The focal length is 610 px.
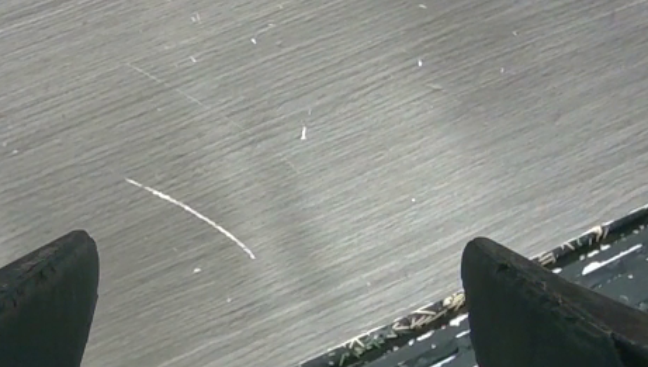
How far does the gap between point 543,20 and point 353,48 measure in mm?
117

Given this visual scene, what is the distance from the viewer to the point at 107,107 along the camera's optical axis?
315mm

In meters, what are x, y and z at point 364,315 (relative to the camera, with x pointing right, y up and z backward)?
(0.022, -0.072, -0.334)

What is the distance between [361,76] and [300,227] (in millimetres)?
91

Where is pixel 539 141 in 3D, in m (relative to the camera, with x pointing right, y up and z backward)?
(0.124, 0.024, -0.359)

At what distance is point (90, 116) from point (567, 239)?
10.85 inches

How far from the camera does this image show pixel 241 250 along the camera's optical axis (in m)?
0.324

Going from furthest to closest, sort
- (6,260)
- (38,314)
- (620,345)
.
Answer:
(6,260) → (38,314) → (620,345)

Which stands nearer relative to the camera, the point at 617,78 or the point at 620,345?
the point at 620,345

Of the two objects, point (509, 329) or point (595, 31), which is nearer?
point (509, 329)

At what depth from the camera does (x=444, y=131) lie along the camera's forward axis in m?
0.349

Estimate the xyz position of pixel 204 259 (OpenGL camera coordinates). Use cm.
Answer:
(-6.4, -4.0, -32.0)

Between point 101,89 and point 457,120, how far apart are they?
0.197m

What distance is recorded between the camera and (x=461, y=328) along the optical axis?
0.343 metres

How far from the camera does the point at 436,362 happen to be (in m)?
0.340

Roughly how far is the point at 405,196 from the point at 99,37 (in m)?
0.188

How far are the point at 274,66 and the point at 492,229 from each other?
15.3 centimetres

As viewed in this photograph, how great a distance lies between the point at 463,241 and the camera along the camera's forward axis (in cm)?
34.7

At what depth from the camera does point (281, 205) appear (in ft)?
1.081

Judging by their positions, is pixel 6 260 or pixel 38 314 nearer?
pixel 38 314

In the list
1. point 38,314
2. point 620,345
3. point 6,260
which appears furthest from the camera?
point 6,260

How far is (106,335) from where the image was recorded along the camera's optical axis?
0.308m

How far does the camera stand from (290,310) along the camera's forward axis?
1.073 ft
